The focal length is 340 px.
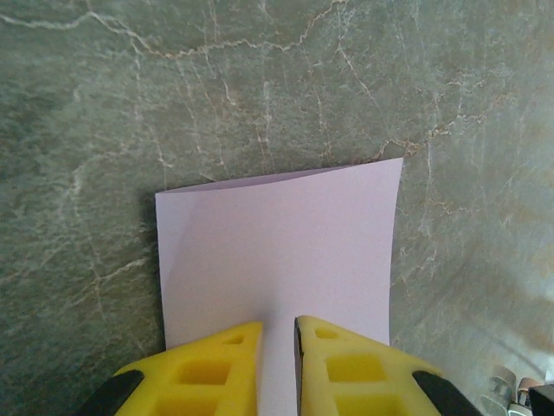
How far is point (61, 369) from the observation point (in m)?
0.063

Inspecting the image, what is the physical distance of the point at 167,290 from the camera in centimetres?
7.5

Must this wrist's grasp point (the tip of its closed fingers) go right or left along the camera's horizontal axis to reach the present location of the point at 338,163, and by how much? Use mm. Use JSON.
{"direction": "right", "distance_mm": 20}

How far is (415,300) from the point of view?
164 mm

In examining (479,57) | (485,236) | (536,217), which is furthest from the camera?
(536,217)

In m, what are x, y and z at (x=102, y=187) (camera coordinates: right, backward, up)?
(-0.032, -0.064, 0.004)

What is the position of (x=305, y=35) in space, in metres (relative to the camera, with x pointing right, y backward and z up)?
(0.009, -0.093, 0.047)

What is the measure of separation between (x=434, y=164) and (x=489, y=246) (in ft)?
0.383

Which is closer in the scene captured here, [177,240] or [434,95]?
[177,240]

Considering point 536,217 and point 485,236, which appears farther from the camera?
point 536,217

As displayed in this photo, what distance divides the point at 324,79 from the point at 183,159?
2.01 inches

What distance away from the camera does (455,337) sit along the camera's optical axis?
0.702ft

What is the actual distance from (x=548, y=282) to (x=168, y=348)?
50.8 centimetres

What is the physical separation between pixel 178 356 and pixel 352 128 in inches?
3.32

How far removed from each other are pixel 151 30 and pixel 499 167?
0.236 metres

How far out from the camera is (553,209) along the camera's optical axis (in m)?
0.377

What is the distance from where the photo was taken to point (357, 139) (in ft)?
0.377

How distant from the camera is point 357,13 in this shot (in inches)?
4.17

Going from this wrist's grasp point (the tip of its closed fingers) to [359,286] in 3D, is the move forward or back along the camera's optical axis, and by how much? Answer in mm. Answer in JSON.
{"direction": "forward", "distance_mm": 34}

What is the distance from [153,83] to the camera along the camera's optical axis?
67 mm

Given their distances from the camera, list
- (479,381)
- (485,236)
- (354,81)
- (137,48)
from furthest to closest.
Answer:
(479,381) > (485,236) > (354,81) > (137,48)

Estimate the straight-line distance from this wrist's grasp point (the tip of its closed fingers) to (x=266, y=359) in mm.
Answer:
12

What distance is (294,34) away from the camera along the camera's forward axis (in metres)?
0.090

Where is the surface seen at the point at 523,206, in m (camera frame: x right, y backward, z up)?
(0.210, -0.283, 0.002)

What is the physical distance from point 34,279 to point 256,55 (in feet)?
0.220

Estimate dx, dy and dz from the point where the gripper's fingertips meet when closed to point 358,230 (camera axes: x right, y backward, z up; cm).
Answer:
(3.0, -2.8, 2.7)

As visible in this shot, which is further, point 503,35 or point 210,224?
point 503,35
